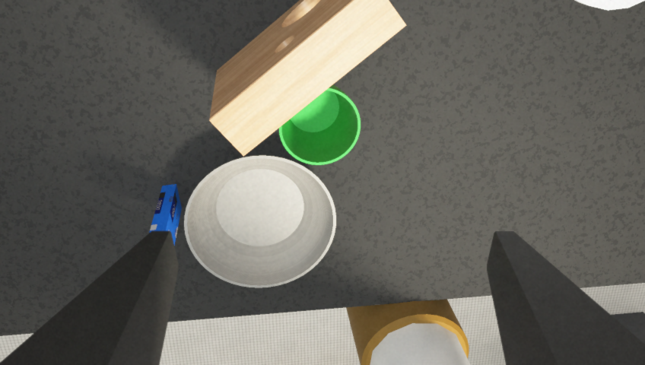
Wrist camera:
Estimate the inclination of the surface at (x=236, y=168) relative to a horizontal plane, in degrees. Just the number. 49
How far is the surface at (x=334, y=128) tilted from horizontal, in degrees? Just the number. 74
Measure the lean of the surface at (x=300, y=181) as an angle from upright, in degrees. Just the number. 44
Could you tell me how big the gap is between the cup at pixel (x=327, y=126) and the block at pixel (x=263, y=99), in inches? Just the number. 0.3
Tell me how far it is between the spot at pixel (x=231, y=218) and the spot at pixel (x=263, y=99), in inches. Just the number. 5.8
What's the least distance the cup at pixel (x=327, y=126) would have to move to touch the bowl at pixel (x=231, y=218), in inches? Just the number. 0.3
